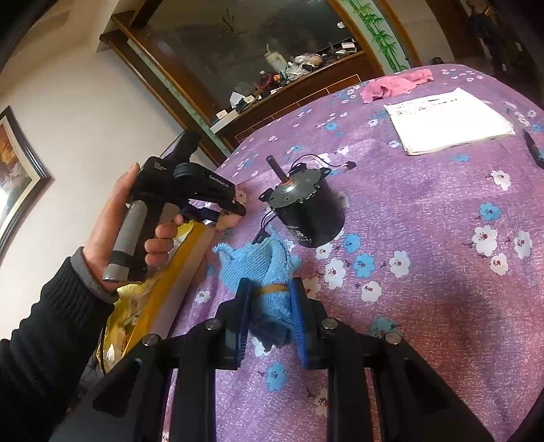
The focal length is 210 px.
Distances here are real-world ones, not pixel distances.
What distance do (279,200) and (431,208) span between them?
137mm

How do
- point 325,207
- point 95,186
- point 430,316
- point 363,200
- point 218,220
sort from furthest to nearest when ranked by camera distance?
point 95,186 → point 218,220 → point 363,200 → point 325,207 → point 430,316

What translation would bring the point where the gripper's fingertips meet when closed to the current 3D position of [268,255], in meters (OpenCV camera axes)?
(-0.003, -0.019, 0.007)

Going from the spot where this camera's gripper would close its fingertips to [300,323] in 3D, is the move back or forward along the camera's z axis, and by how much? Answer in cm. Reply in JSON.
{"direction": "back", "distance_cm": 4.9}

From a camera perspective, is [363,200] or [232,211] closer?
[363,200]

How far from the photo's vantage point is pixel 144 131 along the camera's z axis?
144.9 centimetres

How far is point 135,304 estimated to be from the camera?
22.2 centimetres

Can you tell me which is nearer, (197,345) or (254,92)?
(197,345)

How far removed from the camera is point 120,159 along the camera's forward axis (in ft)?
4.232

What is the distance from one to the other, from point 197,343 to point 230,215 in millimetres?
273

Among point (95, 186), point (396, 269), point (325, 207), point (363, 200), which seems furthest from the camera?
point (95, 186)

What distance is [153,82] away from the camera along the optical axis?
4.147ft

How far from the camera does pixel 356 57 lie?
758 mm

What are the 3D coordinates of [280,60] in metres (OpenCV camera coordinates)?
(0.063, -1.095, 1.030)

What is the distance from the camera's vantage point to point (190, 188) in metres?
0.223

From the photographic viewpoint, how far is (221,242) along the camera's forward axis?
0.319 metres

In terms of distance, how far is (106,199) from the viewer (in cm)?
118.6

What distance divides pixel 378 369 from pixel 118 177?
1785mm

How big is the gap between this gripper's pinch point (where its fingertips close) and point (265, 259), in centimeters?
1.8

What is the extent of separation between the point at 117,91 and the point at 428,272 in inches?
87.26

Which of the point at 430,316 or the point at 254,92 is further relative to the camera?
the point at 254,92

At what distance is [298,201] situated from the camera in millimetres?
170

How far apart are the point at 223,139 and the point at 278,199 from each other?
1.546 meters

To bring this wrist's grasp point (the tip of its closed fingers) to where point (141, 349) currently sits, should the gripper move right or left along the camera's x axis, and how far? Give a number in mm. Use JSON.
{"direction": "left", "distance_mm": 48}

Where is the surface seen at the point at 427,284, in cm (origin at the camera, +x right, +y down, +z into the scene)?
(10.3, 3.7, 10.6)

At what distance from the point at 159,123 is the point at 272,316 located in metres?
2.061

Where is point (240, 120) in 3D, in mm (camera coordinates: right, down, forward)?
(-212, -760, 1326)
